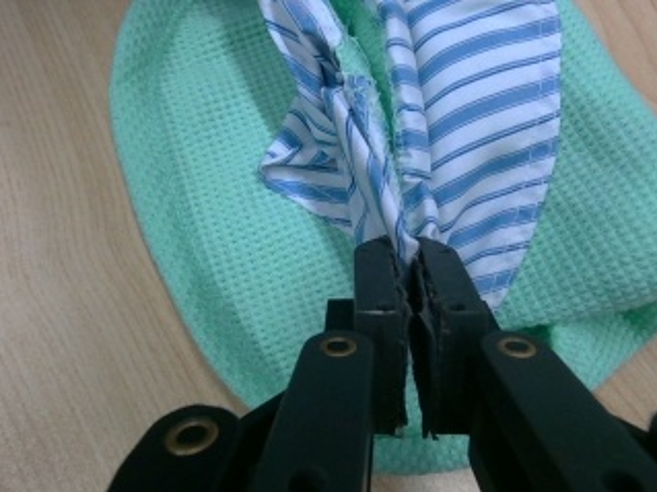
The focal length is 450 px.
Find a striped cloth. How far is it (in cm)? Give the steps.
Location: (447, 186)
Opposite edges: (266, 154), (555, 154)
Apparent size = 555 − 266 = 289 px
Physical size ≈ 7.2 cm
Depth = focal length × physical size / apparent size = 450 × 7.2 / 289 = 11.2 cm
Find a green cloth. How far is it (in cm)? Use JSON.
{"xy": [635, 250], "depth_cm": 11.2}
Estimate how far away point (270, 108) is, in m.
0.12
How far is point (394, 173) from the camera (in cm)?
9.7
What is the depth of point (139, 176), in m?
0.13
